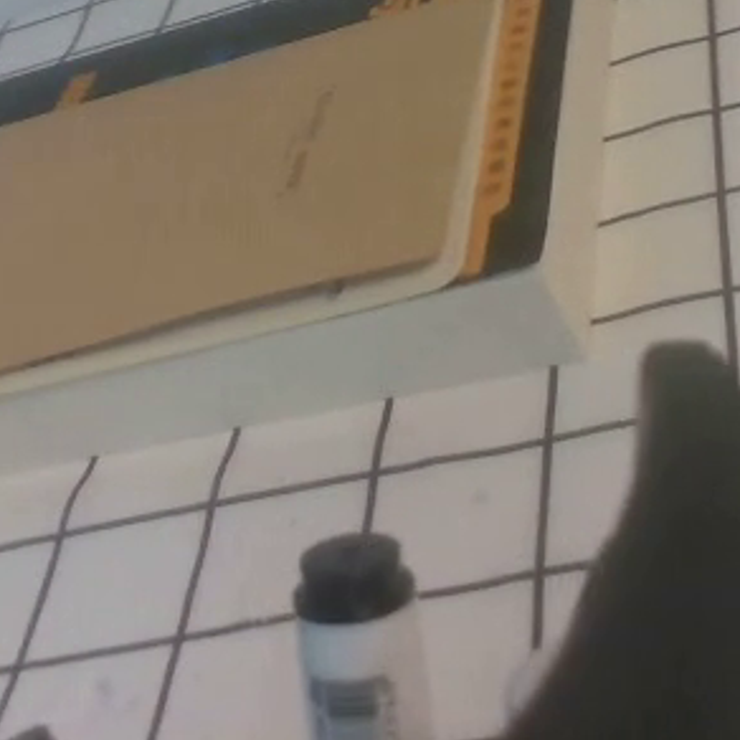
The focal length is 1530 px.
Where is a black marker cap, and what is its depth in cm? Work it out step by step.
Location: (353, 579)
Opposite edges: (302, 583), (408, 573)
Apparent size = √((408 − 302)² + (583 − 573)²) = 106 px
Physical size ≈ 1.3 cm
Distance from the camera = focal length × physical size ÷ apparent size = 1530 × 1.3 ÷ 106 = 18.8 cm
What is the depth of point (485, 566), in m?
0.36
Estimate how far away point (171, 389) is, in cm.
42.6
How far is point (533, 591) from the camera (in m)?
0.35
